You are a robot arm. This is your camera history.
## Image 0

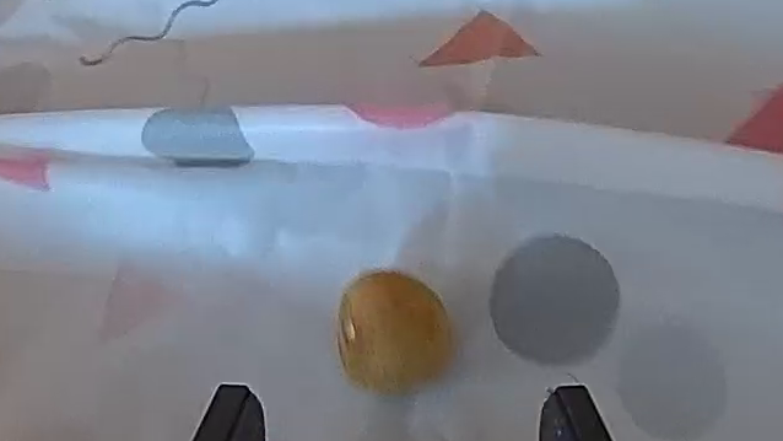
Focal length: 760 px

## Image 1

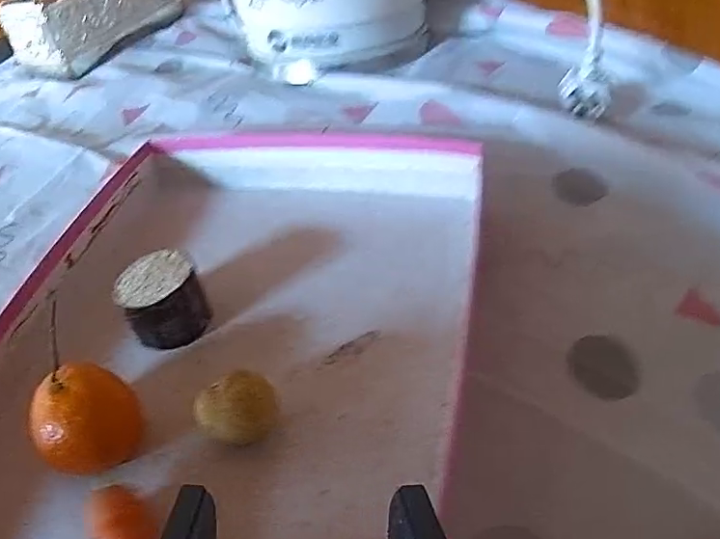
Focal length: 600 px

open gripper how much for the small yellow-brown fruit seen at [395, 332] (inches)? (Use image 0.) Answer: Approximately 1.0 inches.
